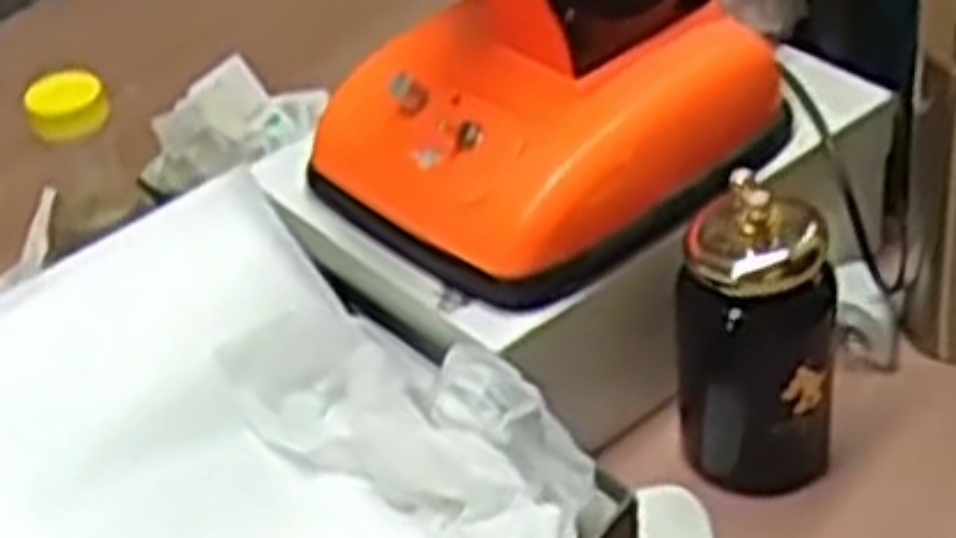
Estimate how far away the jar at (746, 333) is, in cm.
82.5
